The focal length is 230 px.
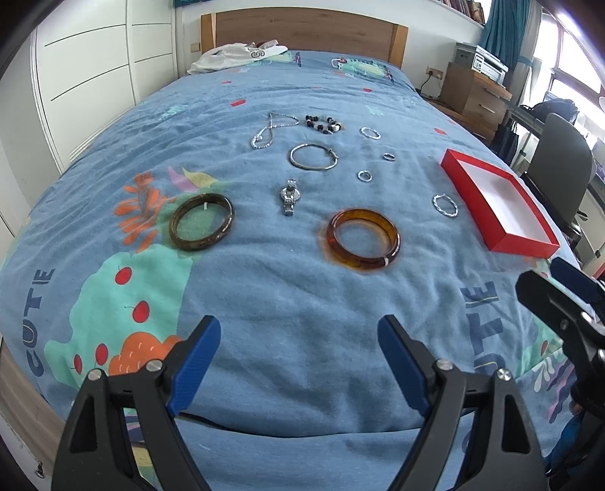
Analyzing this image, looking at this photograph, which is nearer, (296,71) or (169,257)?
(169,257)

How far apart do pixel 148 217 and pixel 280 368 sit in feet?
0.737

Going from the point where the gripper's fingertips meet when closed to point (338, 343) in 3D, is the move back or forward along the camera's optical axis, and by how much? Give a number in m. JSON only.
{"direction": "forward", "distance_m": 0.034}

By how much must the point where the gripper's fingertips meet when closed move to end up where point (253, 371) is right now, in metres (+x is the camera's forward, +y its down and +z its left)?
(0.018, 0.049, 0.033)

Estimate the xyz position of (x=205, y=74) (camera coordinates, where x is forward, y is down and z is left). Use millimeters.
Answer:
(883, -956, 499)

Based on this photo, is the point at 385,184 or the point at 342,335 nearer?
the point at 342,335

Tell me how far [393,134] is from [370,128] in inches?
2.00

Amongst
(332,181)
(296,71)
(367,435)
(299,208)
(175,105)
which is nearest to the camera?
(367,435)

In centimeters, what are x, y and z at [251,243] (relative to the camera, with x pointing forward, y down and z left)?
(21.6, -1.0, 4.6)

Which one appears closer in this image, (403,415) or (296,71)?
(403,415)

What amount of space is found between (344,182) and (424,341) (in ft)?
0.679

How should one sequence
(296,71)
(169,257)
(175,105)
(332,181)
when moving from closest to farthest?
1. (169,257)
2. (332,181)
3. (175,105)
4. (296,71)

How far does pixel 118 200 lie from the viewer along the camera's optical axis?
0.249 m

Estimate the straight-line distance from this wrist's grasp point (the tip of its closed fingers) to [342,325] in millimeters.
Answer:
57

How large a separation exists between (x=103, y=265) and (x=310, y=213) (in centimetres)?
24.6

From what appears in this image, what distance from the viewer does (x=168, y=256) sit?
203mm

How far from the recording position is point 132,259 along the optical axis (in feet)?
0.660

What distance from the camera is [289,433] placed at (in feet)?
0.426

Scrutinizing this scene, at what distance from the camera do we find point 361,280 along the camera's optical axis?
0.650 feet

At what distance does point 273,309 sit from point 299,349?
0.037 m

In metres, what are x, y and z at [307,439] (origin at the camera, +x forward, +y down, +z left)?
(0.126, 0.131, -0.005)

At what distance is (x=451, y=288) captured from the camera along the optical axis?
0.197 metres

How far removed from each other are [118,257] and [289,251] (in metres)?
0.194

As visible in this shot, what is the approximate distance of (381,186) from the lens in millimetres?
279

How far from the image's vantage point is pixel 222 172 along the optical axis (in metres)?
0.278

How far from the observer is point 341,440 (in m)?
0.122

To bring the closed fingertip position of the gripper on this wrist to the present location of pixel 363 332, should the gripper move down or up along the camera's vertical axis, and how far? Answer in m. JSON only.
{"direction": "down", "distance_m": 0.027}
